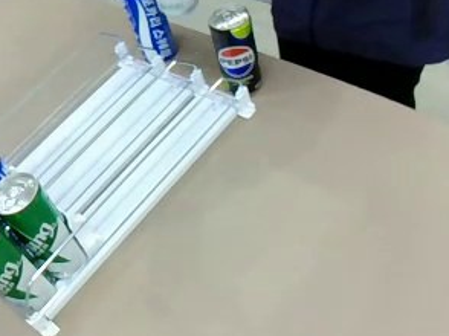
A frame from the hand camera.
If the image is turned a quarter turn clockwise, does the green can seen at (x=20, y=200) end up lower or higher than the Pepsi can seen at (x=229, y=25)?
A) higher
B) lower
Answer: A
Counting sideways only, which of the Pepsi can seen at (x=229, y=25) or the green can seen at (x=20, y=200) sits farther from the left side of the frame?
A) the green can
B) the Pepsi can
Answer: B
